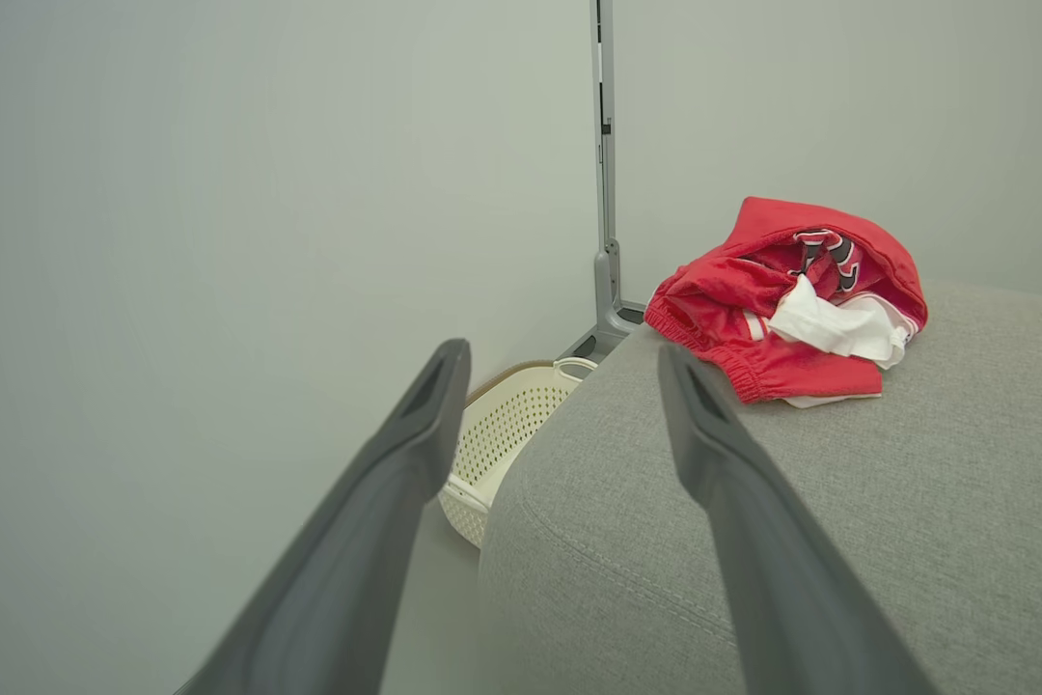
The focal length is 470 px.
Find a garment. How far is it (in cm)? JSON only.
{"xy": [715, 305], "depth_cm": 38.7}
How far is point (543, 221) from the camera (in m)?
0.83
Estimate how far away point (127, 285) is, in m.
0.37
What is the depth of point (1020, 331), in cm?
38.0
